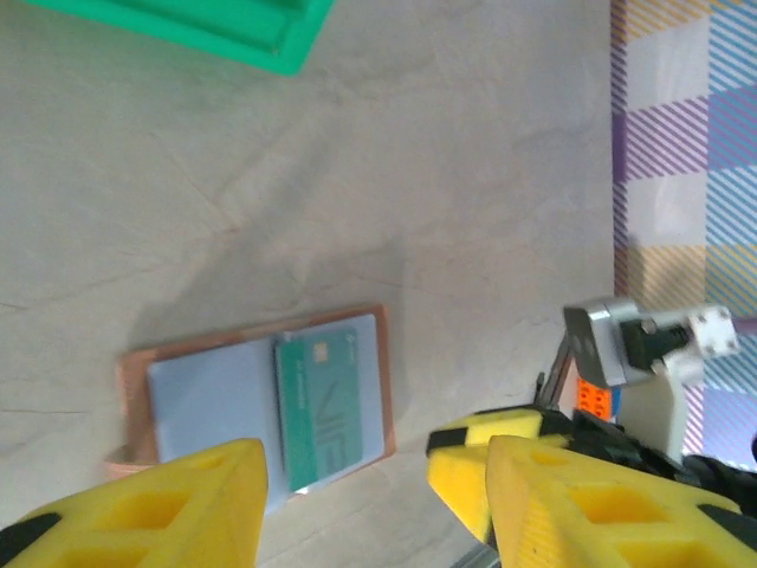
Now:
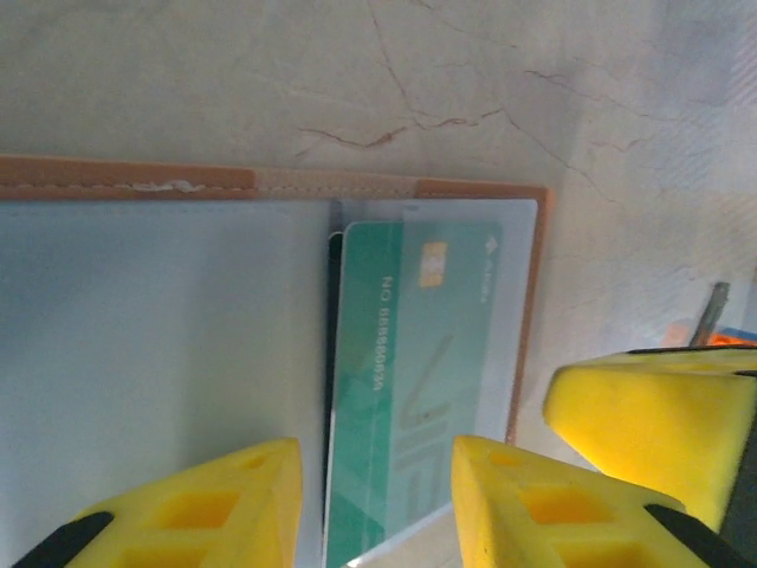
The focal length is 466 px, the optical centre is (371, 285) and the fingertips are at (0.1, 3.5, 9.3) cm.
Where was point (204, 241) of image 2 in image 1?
[226, 362]
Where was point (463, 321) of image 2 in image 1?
[342, 374]
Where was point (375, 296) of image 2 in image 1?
[294, 369]
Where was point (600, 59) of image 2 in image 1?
[411, 231]
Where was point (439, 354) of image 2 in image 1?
[332, 389]
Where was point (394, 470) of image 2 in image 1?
[317, 445]
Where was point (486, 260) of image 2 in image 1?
[349, 346]
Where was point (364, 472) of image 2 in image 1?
[301, 446]
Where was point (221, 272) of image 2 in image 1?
[232, 372]
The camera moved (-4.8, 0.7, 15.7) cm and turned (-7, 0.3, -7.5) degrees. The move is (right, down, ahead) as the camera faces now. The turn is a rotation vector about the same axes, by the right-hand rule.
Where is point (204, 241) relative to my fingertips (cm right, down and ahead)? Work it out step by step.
Same point in image 1: (226, 362)
Lens distortion: too large to triangulate
Depth ≈ 7.7 cm
Right of the camera = (x − centre x) × depth ÷ focal length = (204 − 371) × 7.7 ÷ 466 = -2.8 cm
Down from the camera = (y − centre y) × depth ÷ focal length = (241 − 285) × 7.7 ÷ 466 = -0.7 cm
From the fingertips = (right, down, depth) − fingertips = (-2.8, -0.7, 7.7) − (0.1, 3.5, 9.3) = (-2.9, -4.2, -1.6) cm
Between the fingers? no
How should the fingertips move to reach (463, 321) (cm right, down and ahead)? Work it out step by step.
Same point in image 1: (342, 374)
Lens distortion: small
With the camera's turn undone = (342, 374) rotated by (7, -0.3, 7.5) degrees = (332, 312)
Shift in x = 332 − 463 = -131 px
Pixels from centre = 332 − 371 = -39 px
Depth = (focal length × move right − pixels from centre × move ahead) ÷ shift = (466 × (-4.8) − (-39) × 15.7) ÷ (-131) = (-2236.8 − (-612.3)) ÷ (-131) = -1624.5 ÷ (-131) = 12.4 cm
Right of the camera = (x − centre x) × depth ÷ focal length = (463 − 371) × 12.4 ÷ 466 = 2.4 cm
Down from the camera = (y − centre y) × depth ÷ focal length = (321 − 285) × 12.4 ÷ 466 = 1.0 cm
From the fingertips = (right, down, depth) − fingertips = (2.4, 1.0, 12.4) − (0.1, 3.5, 9.3) = (2.3, -2.5, 3.1) cm
Between the fingers? no
